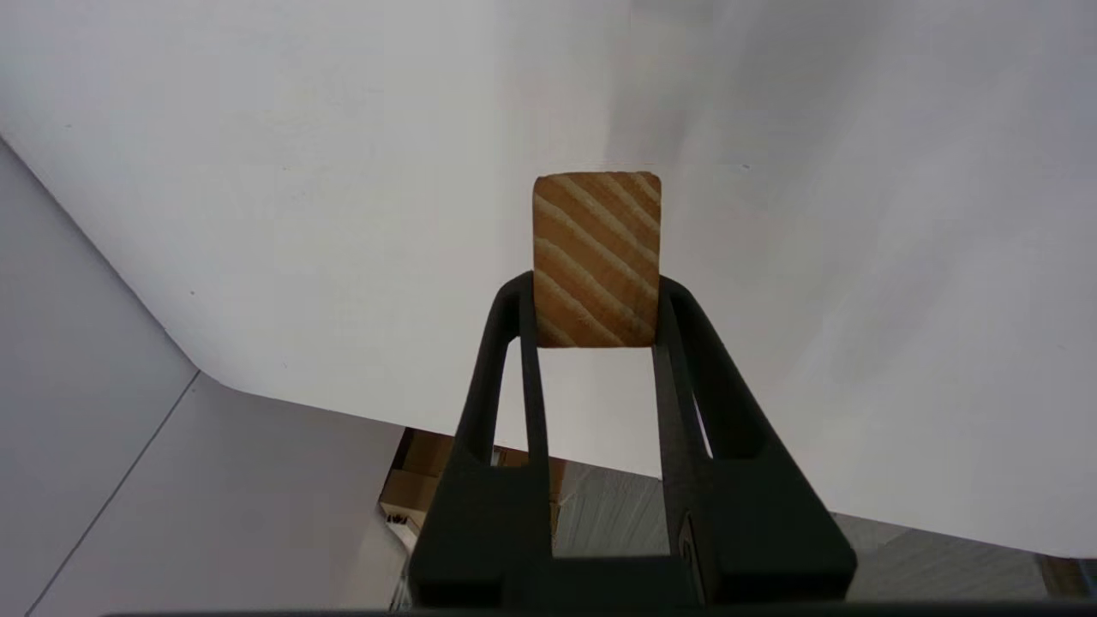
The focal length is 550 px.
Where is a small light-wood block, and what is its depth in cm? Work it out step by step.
Pixel: (596, 258)
Edges: (596, 172), (596, 347)
Size in the image = 347 - 172 = 175 px
Real size ≈ 3.5 cm
Depth = focal length * real size / size in the image = 550 * 3.5 / 175 = 11.0 cm
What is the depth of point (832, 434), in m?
0.29
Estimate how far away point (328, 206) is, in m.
0.24
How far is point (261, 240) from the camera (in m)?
0.27
